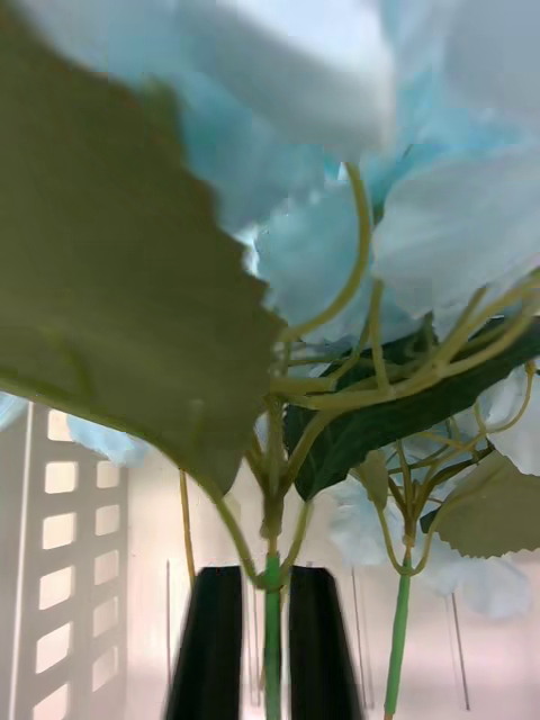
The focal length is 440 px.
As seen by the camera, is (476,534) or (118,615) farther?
(118,615)

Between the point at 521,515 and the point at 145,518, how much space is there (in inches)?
7.94

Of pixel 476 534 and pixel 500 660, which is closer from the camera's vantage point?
pixel 476 534

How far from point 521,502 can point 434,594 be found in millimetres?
81

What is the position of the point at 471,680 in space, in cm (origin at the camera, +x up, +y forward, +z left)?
(-16.3, 22.2, -10.4)

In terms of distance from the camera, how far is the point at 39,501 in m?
0.20

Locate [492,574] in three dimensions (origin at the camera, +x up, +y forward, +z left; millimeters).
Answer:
(-110, 225, -116)

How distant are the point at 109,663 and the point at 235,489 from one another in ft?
0.37

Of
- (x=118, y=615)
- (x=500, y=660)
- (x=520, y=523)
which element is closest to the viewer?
(x=520, y=523)

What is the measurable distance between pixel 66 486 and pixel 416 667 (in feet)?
0.67

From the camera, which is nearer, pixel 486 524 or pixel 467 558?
pixel 486 524

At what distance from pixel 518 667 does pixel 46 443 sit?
25.9cm

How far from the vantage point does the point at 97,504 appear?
242 mm

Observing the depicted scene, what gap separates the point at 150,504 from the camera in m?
0.27

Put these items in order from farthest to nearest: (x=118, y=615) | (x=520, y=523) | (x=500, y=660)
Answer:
(x=118, y=615)
(x=500, y=660)
(x=520, y=523)

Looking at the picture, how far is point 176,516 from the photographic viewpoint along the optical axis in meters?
0.26

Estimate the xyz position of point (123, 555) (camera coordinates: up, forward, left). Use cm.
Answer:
(-11.6, 26.0, 8.5)

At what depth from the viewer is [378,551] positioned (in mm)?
238

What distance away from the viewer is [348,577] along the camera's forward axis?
0.24m

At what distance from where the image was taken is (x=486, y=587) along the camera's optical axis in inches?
8.90

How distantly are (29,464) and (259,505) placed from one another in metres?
0.12

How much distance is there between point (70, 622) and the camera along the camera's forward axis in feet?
0.70

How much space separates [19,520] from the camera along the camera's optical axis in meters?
0.19
